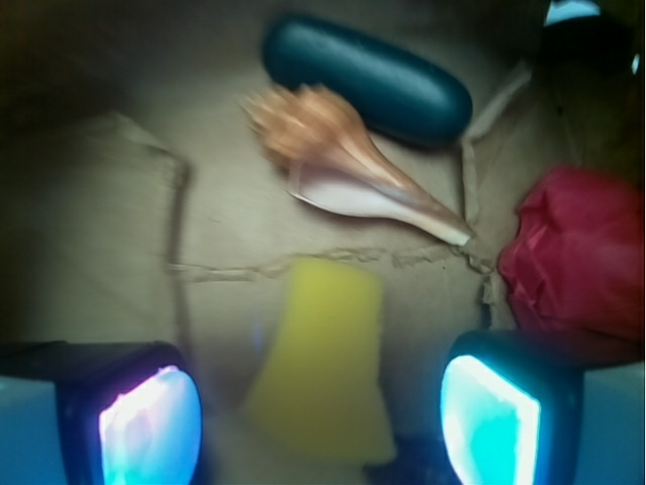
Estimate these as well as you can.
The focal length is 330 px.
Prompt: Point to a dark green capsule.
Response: <367, 79>

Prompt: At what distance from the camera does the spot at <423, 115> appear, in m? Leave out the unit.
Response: 0.107

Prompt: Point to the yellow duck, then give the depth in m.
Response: yellow duck not visible

